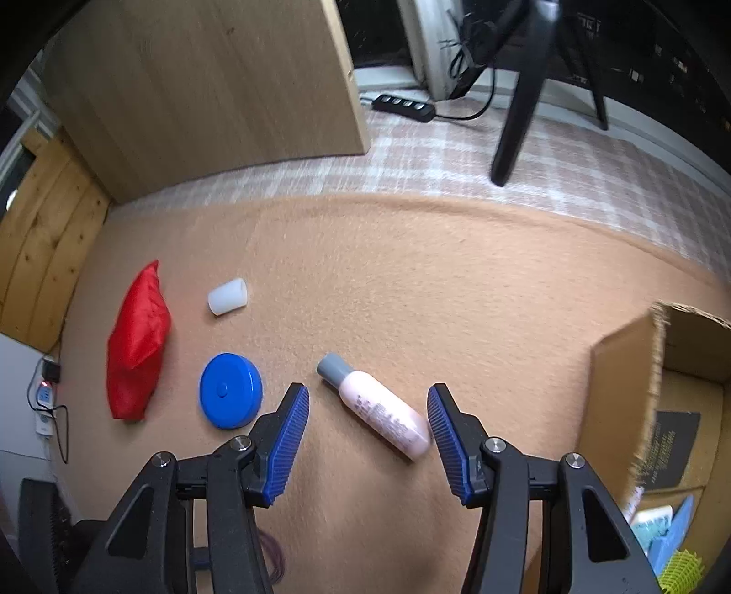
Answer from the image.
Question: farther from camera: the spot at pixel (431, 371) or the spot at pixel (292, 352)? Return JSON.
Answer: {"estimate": "spot at pixel (292, 352)"}

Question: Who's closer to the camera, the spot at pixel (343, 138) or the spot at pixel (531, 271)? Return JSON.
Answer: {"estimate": "spot at pixel (531, 271)"}

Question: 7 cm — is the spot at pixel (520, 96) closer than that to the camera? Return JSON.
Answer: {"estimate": false}

